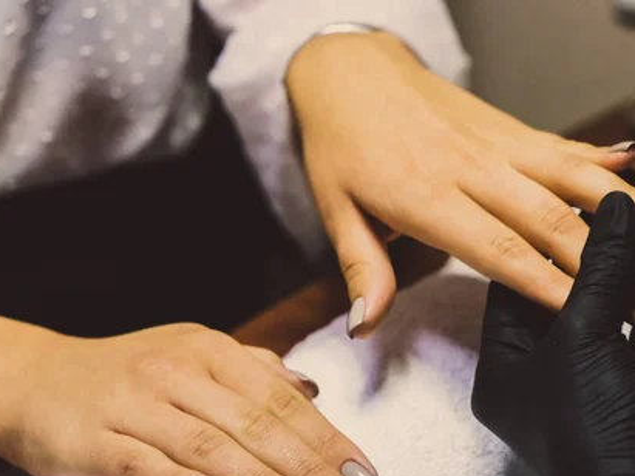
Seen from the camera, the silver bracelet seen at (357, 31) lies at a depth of 622 mm.
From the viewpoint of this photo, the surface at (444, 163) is 545 mm away.
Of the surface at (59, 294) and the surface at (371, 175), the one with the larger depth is the surface at (59, 294).
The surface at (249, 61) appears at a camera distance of 631 mm.
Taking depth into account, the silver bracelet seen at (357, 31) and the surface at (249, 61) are 52 mm apart.
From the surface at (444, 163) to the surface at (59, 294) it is 232 mm.
